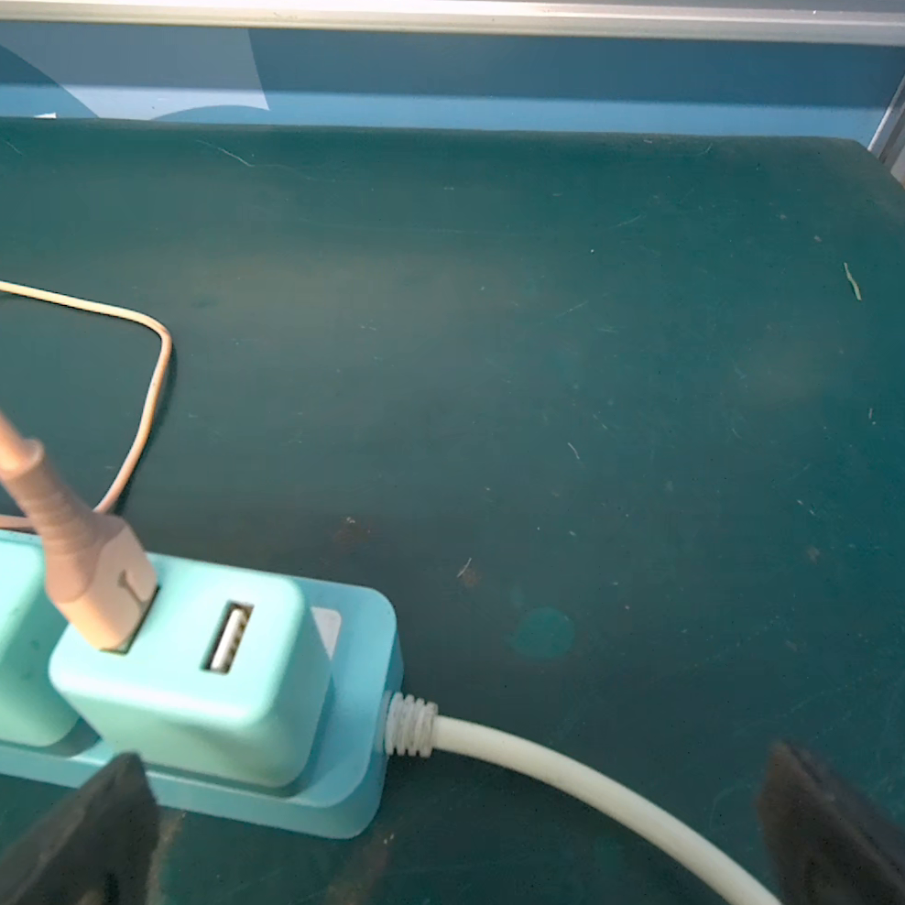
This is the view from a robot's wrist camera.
What's the spacing between the jaw tips and the teal charger plug at x=212, y=692?
About 4.5 centimetres.
